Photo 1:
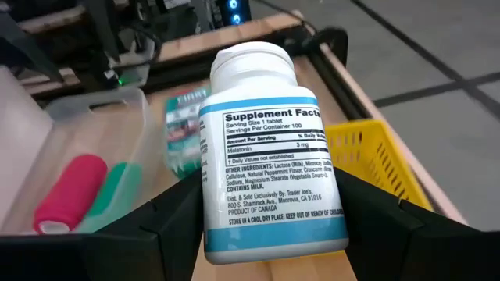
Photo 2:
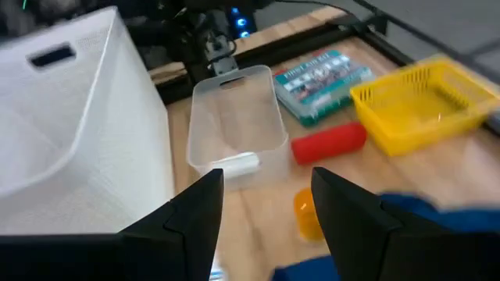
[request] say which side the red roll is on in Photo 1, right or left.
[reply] left
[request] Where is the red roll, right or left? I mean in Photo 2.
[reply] right
